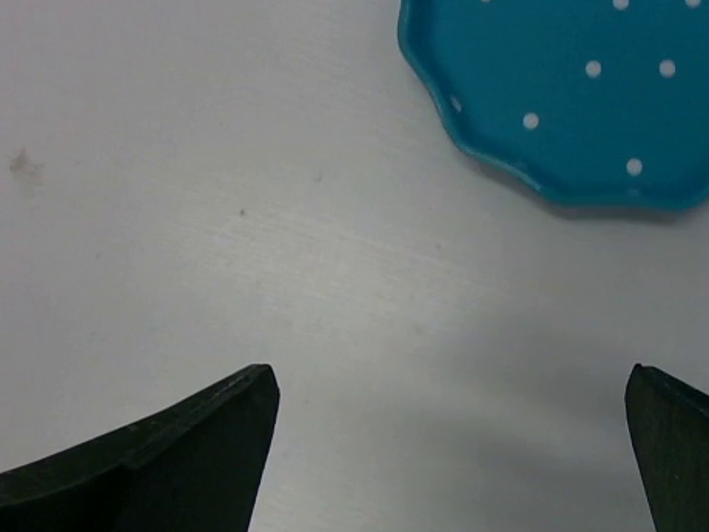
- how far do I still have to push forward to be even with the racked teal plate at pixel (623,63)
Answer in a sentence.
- The forward offset of the racked teal plate at pixel (623,63) from the gripper's fingertips along the gripper's pointing direction is 17.9 cm.
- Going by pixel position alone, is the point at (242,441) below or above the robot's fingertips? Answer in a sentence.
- The point at (242,441) appears below the robot's fingertips in the image.
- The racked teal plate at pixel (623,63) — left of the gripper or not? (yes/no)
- No
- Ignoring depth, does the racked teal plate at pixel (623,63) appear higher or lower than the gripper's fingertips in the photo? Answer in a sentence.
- The racked teal plate at pixel (623,63) is higher in the photo.
